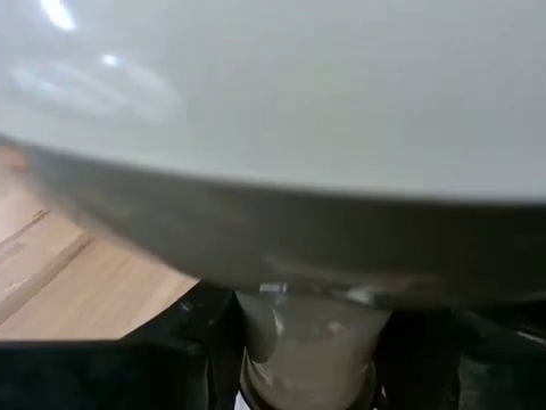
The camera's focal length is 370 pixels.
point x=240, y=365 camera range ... 0.087 metres
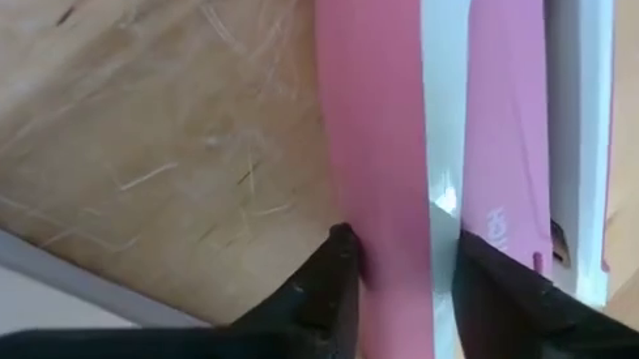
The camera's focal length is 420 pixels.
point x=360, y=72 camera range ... 0.083 metres
